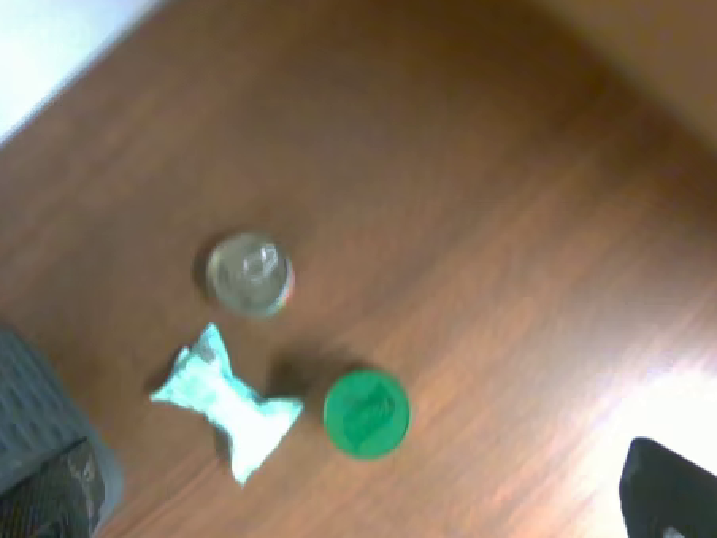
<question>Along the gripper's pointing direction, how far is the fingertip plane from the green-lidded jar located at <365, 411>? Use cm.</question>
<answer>24.0</answer>
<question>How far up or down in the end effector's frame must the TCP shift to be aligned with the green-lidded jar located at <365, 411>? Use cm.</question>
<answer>down: 18.4</answer>
